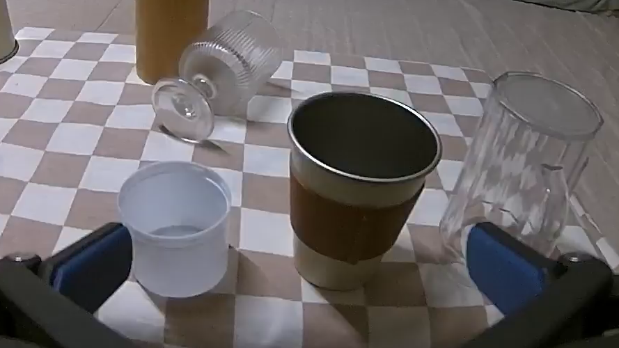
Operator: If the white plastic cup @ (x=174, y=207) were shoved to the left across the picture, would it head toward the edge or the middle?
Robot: the edge
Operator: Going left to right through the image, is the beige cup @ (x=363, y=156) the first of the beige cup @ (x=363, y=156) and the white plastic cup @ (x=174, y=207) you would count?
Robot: no
